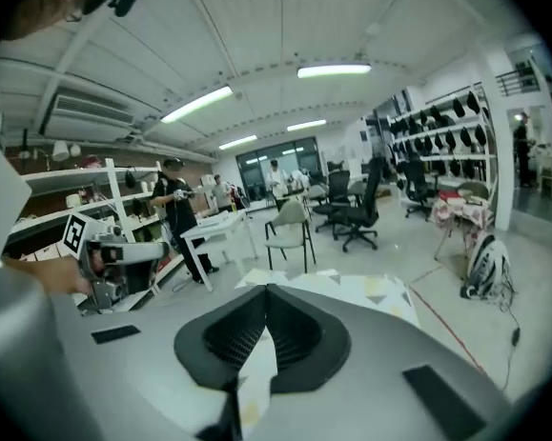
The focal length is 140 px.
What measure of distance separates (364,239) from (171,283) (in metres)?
2.90

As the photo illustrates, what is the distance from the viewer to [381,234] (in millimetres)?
1949

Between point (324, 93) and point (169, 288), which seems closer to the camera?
point (169, 288)

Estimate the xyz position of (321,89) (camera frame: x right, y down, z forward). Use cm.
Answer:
(106.2, -288.0, 242.7)

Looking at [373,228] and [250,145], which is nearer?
[373,228]

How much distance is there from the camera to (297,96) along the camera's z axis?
8.687 feet

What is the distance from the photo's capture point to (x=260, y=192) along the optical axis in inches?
195.33

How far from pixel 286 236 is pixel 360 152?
5233 mm

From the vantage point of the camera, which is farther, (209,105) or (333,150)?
(333,150)

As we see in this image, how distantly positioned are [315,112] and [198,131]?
3203 mm

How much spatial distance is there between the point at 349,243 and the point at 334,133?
14.400 ft

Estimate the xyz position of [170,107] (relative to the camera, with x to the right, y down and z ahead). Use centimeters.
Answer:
(-185.5, -199.6, 174.2)

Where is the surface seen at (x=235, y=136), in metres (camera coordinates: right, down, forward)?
(-1.148, -2.440, 3.713)

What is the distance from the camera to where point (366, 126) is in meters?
4.50

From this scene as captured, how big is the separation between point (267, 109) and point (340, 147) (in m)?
3.08

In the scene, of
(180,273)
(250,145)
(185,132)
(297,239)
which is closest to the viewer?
(297,239)

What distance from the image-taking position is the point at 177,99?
1658 mm

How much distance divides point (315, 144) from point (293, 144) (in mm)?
785

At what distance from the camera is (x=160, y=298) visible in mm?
1515

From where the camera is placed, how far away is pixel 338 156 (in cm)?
479.9

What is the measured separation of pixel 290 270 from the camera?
1.70 metres

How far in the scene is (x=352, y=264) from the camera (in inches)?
62.41

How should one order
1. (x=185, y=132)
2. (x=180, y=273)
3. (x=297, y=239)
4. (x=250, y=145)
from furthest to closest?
(x=250, y=145), (x=185, y=132), (x=180, y=273), (x=297, y=239)
